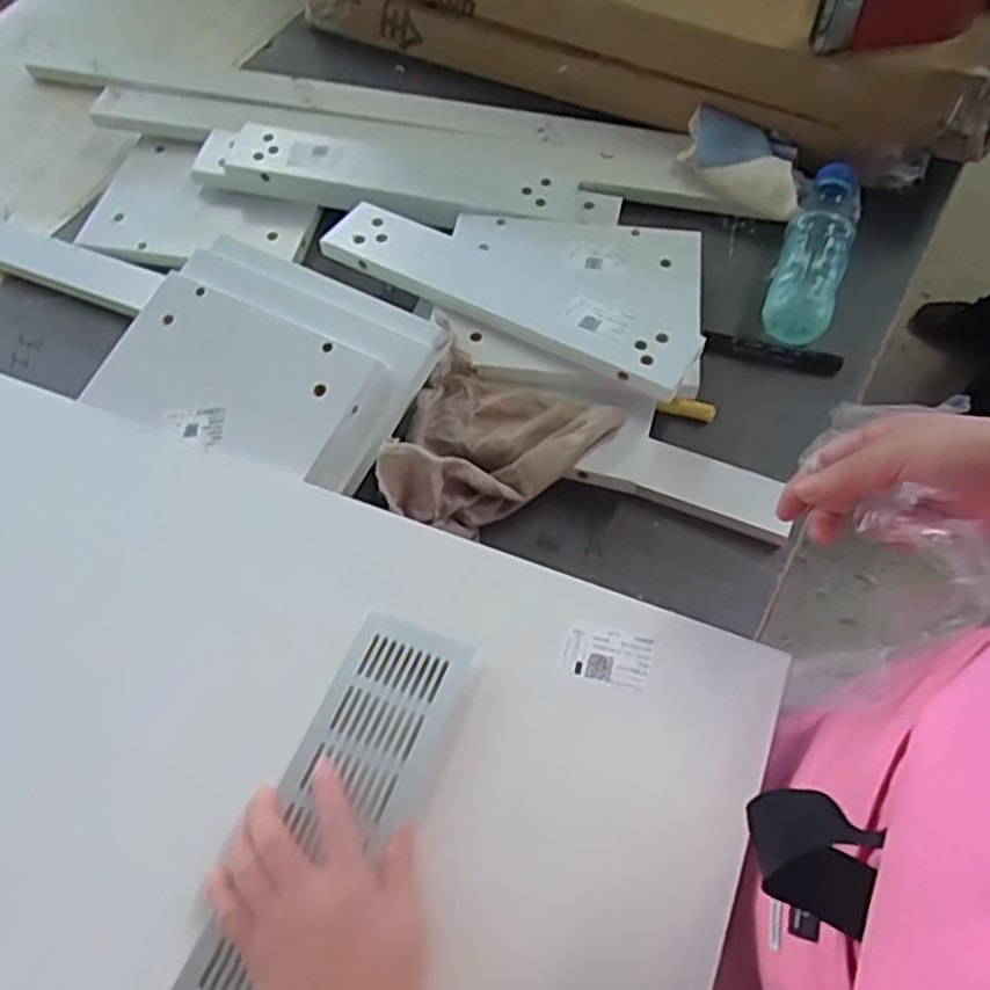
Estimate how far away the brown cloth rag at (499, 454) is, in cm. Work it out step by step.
Endpoints: (439, 361), (615, 432)
Actual size ≈ 15.4 cm
Size in the image = √((615 - 439)² + (432 - 361)²) = 190 px
Focal length ≈ 790 px
Depth = focal length × actual size / size in the image = 790 × 15.4 / 190 = 64.0 cm
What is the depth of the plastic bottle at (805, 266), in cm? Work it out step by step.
Endpoints: (839, 162), (787, 346)
Actual size ≈ 18.8 cm
Size in the image = √((839 - 787)² + (346 - 162)²) = 191 px
Depth = focal length × actual size / size in the image = 790 × 18.8 / 191 = 77.8 cm
